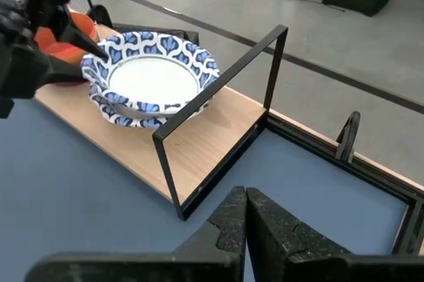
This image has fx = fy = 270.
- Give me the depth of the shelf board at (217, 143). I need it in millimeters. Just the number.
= 395
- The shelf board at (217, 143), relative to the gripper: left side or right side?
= left
